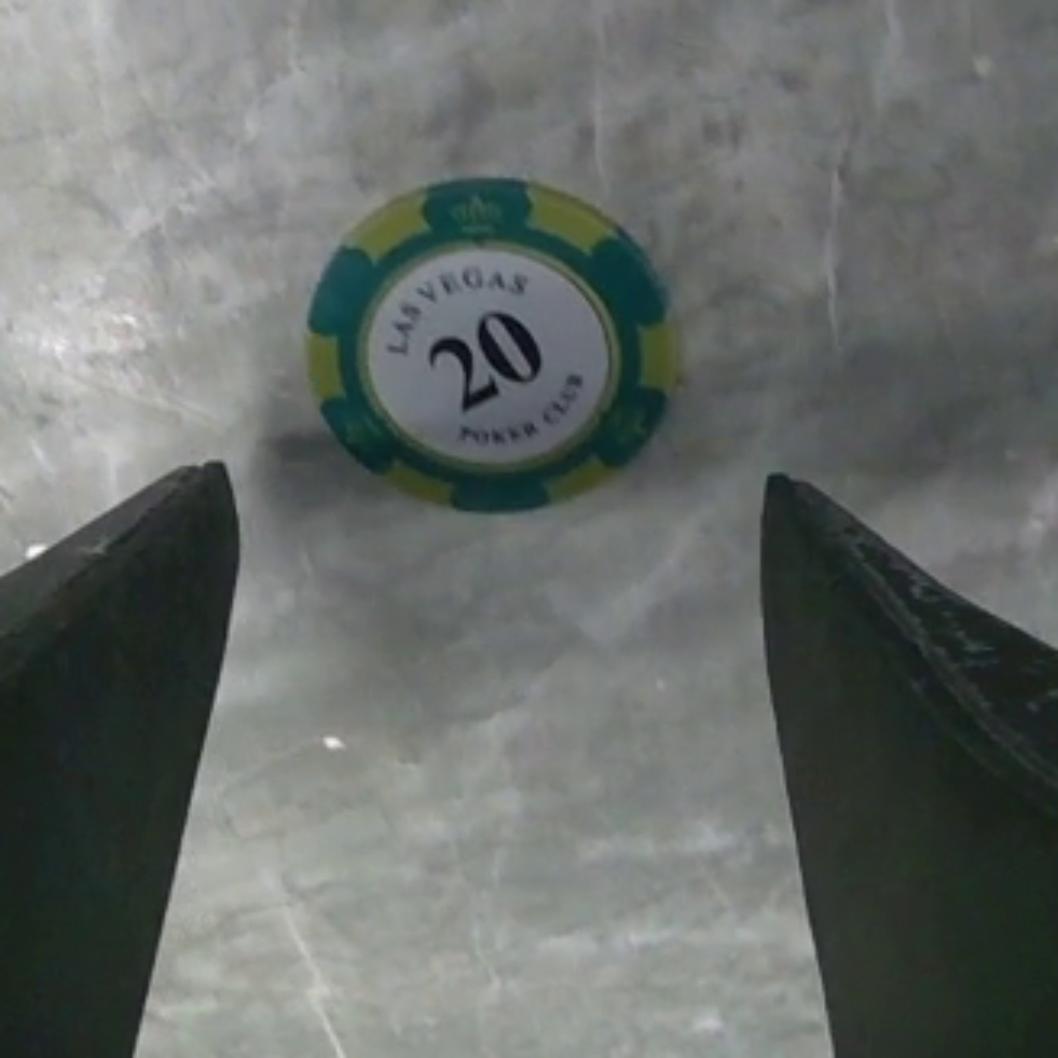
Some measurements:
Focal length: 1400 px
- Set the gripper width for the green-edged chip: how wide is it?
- 1.6 in.
